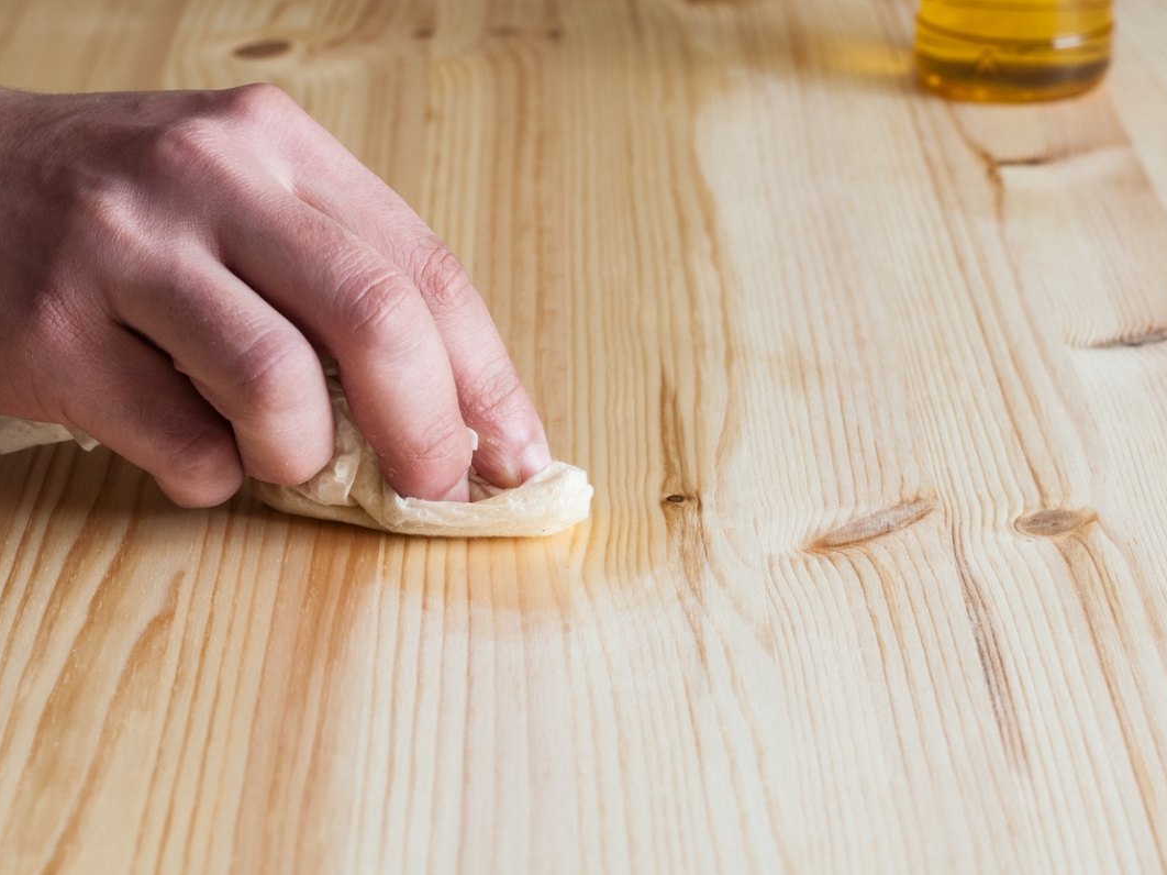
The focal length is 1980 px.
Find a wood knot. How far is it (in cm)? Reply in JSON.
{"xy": [875, 524], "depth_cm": 51.9}
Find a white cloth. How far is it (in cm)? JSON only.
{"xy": [373, 493], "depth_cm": 50.9}
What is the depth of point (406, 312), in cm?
48.2
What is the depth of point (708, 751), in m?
0.458
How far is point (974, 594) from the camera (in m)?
0.497
